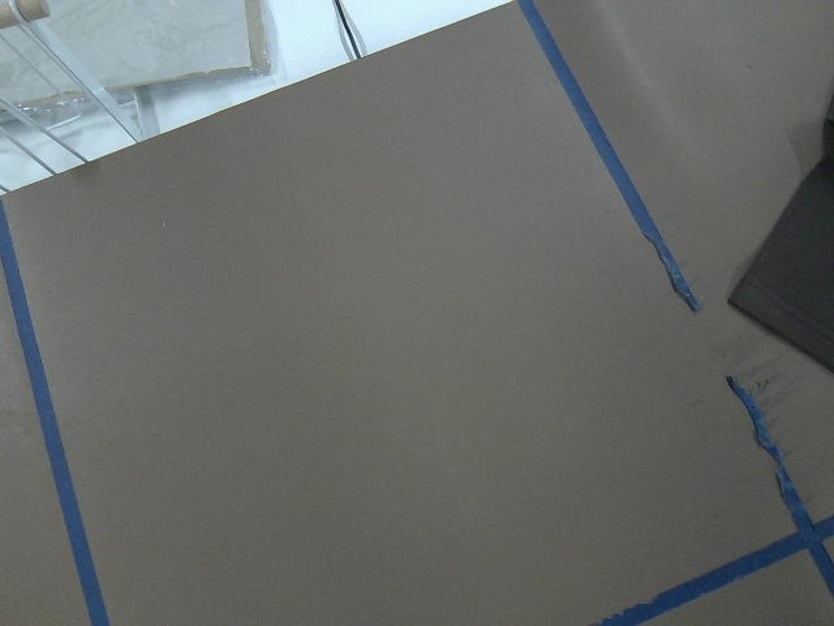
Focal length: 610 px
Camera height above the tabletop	0.381 meters
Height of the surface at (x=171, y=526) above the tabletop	0.000 meters
